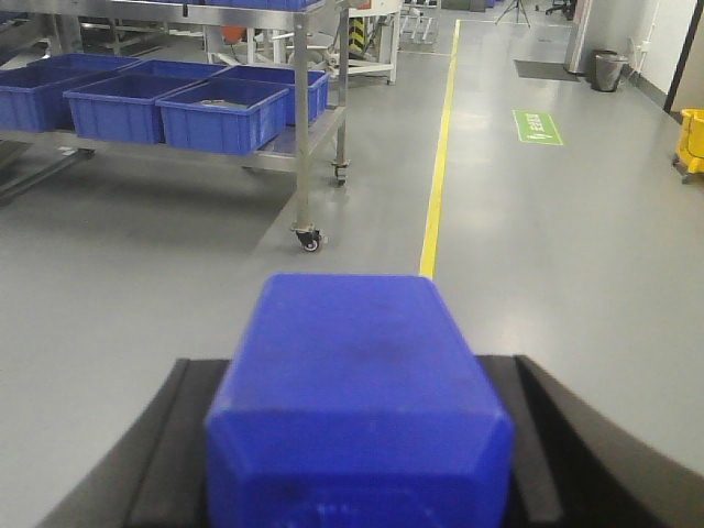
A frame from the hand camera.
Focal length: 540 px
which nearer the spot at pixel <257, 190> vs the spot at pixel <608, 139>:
The spot at pixel <257, 190>
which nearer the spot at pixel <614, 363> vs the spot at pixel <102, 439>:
The spot at pixel <102, 439>
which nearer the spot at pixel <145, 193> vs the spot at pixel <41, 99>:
The spot at pixel <41, 99>
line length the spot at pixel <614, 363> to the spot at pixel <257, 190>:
167 cm
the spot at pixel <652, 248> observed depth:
220 cm
